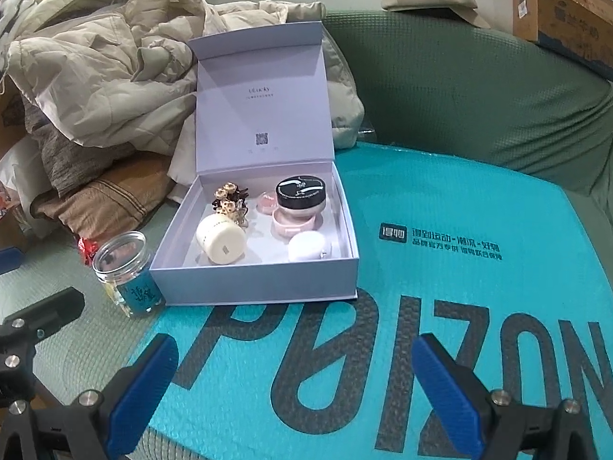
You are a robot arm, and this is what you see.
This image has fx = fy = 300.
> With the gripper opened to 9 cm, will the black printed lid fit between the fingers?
yes
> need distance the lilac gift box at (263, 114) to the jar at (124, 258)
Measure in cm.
30.9
